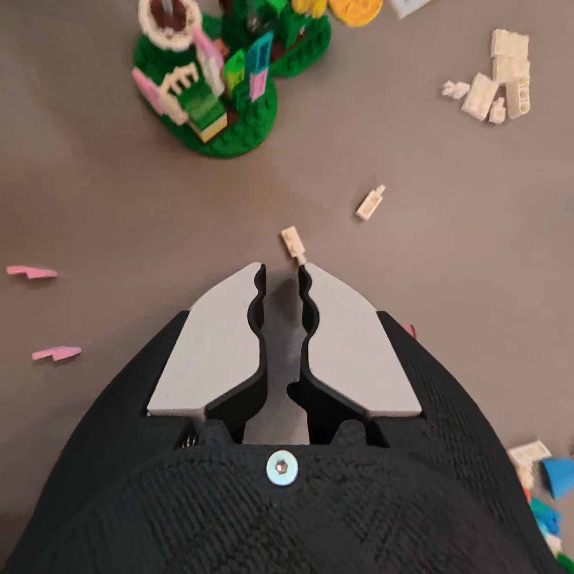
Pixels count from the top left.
The surface at (363, 539) is at a depth of 1.7 inches.
The 3D distance between the surface at (337, 168) and the surface at (538, 460) comes to 9.0 inches.
The real-world distance between the surface at (363, 539) and the surface at (528, 425) is approximately 8.1 inches.
The surface at (158, 53) lies at roughly 5.2 inches from the camera.
The estimated depth of the surface at (69, 335) from the camera is 5.3 inches.
